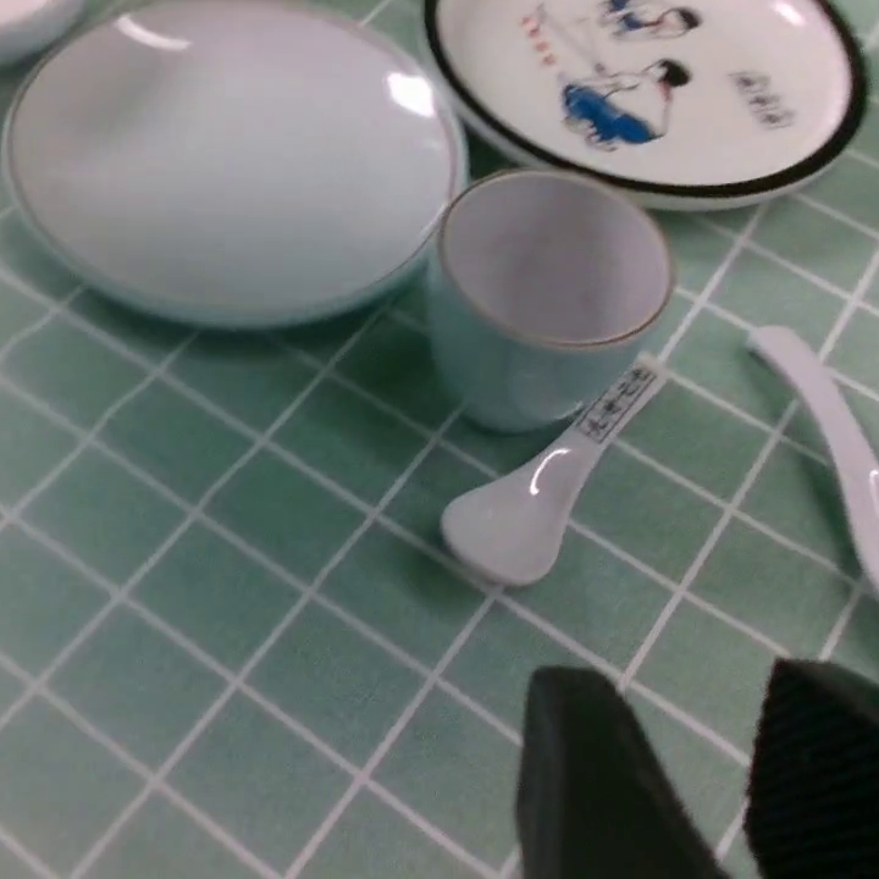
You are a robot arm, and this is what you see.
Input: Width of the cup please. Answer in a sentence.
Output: The physical width of the cup comes out to 0.071 m.
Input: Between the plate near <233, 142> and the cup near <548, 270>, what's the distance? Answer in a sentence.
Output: Measured point to point, the plate near <233, 142> and the cup near <548, 270> are 0.151 m apart.
